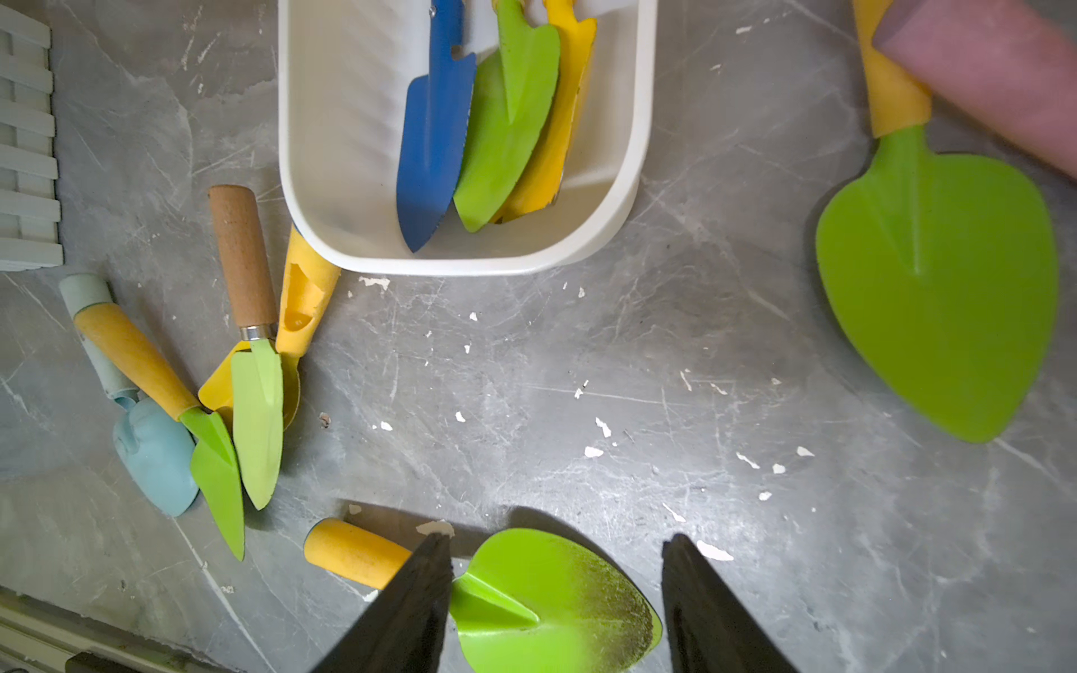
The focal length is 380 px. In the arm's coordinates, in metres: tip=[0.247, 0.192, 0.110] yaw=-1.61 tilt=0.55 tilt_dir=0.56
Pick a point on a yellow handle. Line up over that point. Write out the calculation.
Yellow handle: pixel (102, 321)
Going straight down, the gripper lands at: (612, 439)
Gap right in the picture ≈ -0.371 m
Gap up in the picture ≈ 0.056 m
Picture right, in the arm's axes = (cos(yaw), sin(yaw)) = (cos(-1.61), sin(-1.61)) = (-0.039, -0.999)
Picture up, in the arm's axes = (-sin(yaw), cos(yaw)) = (0.999, -0.039)
Move = gap right * picture right + gap up * picture up = -0.371 * (-0.039, -0.999) + 0.056 * (0.999, -0.039) = (0.070, 0.368) m
Goal = tip + move = (0.247, 0.192) + (0.070, 0.368) = (0.317, 0.560) m
Distance to move = sqrt(0.070^2 + 0.368^2) = 0.375 m
Lined up to begin with (within 0.02 m)? 0.375 >= 0.02, so no
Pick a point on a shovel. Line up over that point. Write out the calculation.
Shovel: pixel (933, 236)
Going straight down, the gripper lands at: (612, 439)
Gap right in the picture ≈ 0.126 m
Gap up in the picture ≈ 0.088 m
Picture right, in the arm's axes = (cos(yaw), sin(yaw)) = (cos(-1.61), sin(-1.61)) = (-0.039, -0.999)
Picture up, in the arm's axes = (-sin(yaw), cos(yaw)) = (0.999, -0.039)
Move = gap right * picture right + gap up * picture up = 0.126 * (-0.039, -0.999) + 0.088 * (0.999, -0.039) = (0.083, -0.129) m
Goal = tip + move = (0.247, 0.192) + (0.083, -0.129) = (0.330, 0.063) m
Distance to move = sqrt(0.083^2 + (-0.129)^2) = 0.153 m
Lined up to begin with (within 0.02 m)? 0.153 >= 0.02, so no
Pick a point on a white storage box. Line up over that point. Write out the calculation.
White storage box: pixel (353, 47)
Going straight down, the gripper lands at: (612, 439)
Gap right in the picture ≈ -0.129 m
Gap up in the picture ≈ 0.188 m
Picture right, in the arm's axes = (cos(yaw), sin(yaw)) = (cos(-1.61), sin(-1.61)) = (-0.039, -0.999)
Picture up, in the arm's axes = (-sin(yaw), cos(yaw)) = (0.999, -0.039)
Move = gap right * picture right + gap up * picture up = -0.129 * (-0.039, -0.999) + 0.188 * (0.999, -0.039) = (0.193, 0.122) m
Goal = tip + move = (0.247, 0.192) + (0.193, 0.122) = (0.440, 0.314) m
Distance to move = sqrt(0.193^2 + 0.122^2) = 0.228 m
Lined up to begin with (within 0.02 m)? 0.228 >= 0.02, so no
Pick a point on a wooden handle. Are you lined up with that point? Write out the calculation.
Wooden handle: pixel (233, 204)
Going straight down, the gripper lands at: (612, 439)
Gap right in the picture ≈ -0.222 m
Gap up in the picture ≈ 0.121 m
Picture right, in the arm's axes = (cos(yaw), sin(yaw)) = (cos(-1.61), sin(-1.61)) = (-0.039, -0.999)
Picture up, in the arm's axes = (-sin(yaw), cos(yaw)) = (0.999, -0.039)
Move = gap right * picture right + gap up * picture up = -0.222 * (-0.039, -0.999) + 0.121 * (0.999, -0.039) = (0.130, 0.217) m
Goal = tip + move = (0.247, 0.192) + (0.130, 0.217) = (0.377, 0.409) m
Distance to move = sqrt(0.130^2 + 0.217^2) = 0.253 m
Lined up (within 0.02 m)? 0.253 >= 0.02, so no
